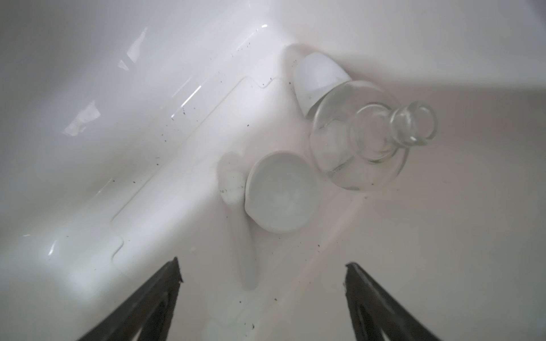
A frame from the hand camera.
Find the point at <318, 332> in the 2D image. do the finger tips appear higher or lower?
Higher.

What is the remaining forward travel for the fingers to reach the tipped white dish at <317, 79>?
96mm.

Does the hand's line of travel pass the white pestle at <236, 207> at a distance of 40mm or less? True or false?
True.

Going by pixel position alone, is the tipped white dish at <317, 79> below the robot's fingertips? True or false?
False.

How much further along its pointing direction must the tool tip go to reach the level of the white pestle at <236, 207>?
68mm.

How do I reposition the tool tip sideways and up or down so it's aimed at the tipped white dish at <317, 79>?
44mm right and 77mm up.

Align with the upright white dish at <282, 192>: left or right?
Right.

